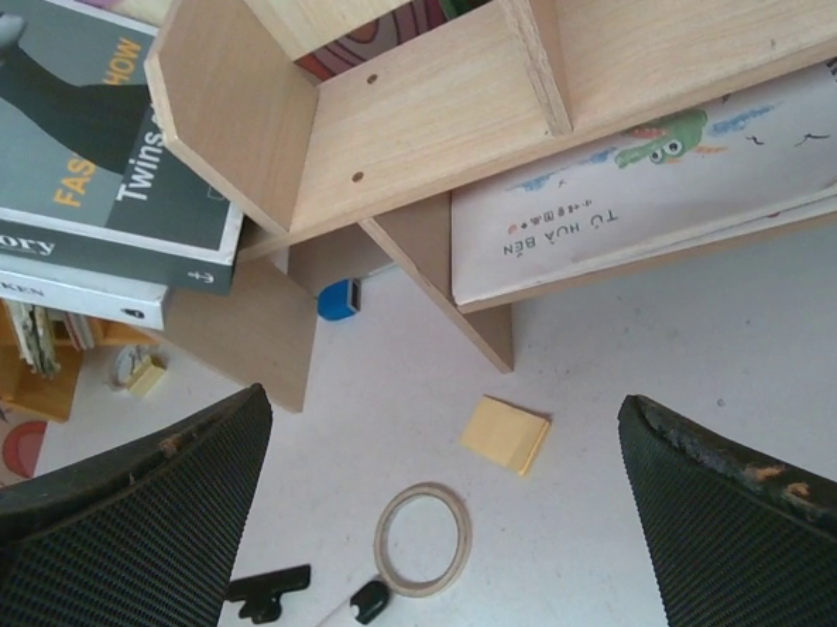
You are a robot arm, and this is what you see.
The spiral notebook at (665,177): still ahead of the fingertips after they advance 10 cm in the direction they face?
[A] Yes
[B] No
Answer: A
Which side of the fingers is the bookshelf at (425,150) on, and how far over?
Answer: left: 1.5 cm
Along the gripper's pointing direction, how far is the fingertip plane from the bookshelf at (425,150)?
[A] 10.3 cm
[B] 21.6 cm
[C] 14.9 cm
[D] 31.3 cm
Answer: B
